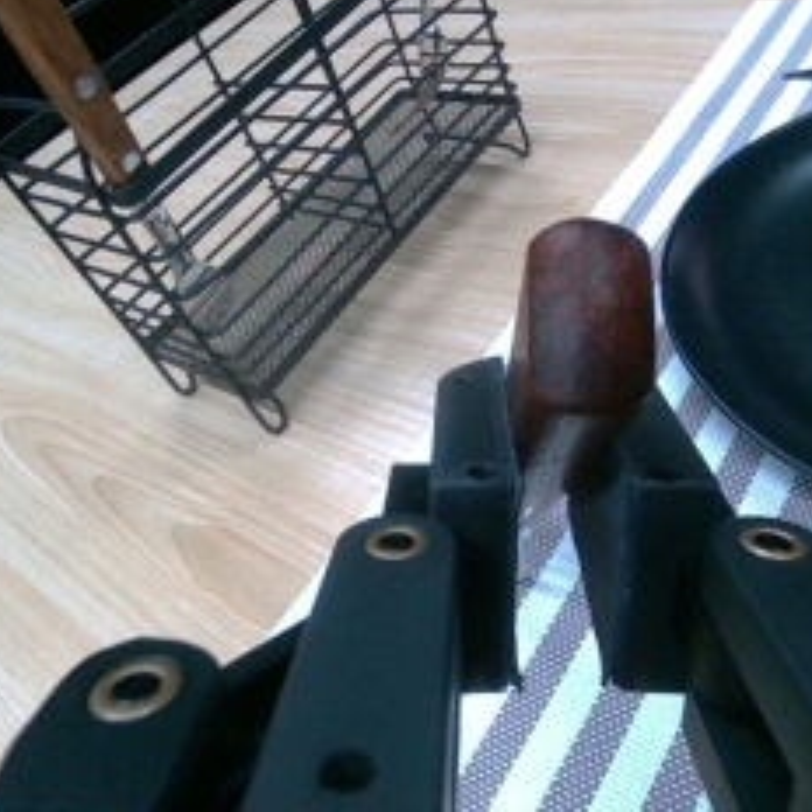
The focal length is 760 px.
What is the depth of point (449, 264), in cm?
36.0
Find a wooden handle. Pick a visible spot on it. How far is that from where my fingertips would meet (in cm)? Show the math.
Where the fingertips would meet: at (524, 435), depth: about 11.2 cm
Wooden handle: at (103, 124), depth: about 21.2 cm
Forward = object depth - fingertip depth = 21.2 - 11.2 = 10.0 cm
Right of the fingertips: about -11.0 cm
Down from the fingertips: about -8.1 cm
Distance = sqrt(forward^2 + right^2 + down^2) = sqrt(10.0^2 + (-11.0)^2 + (-8.1)^2) = 16.9 cm
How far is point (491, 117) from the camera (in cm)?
42.8
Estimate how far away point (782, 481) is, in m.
0.24
